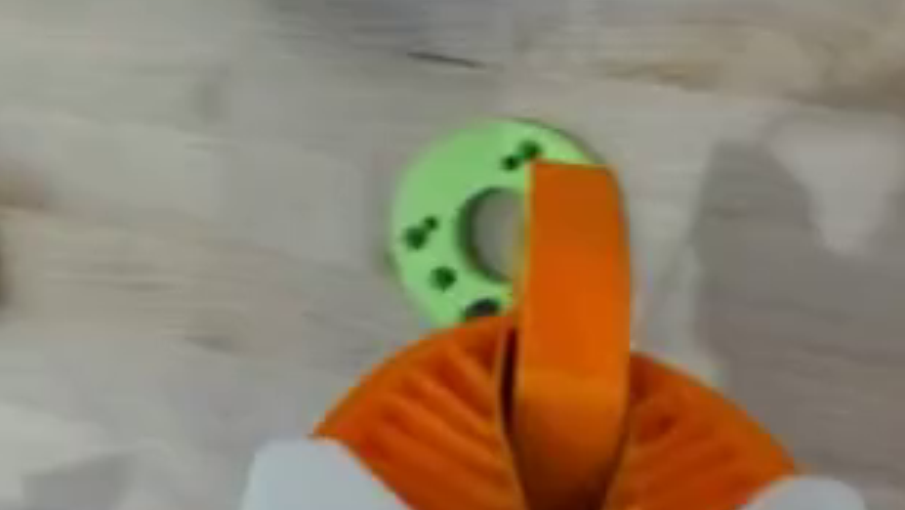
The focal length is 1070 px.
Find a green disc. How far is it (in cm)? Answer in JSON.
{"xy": [475, 162], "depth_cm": 41.3}
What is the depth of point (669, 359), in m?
0.423
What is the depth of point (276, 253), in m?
0.458
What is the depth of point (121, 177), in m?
0.472
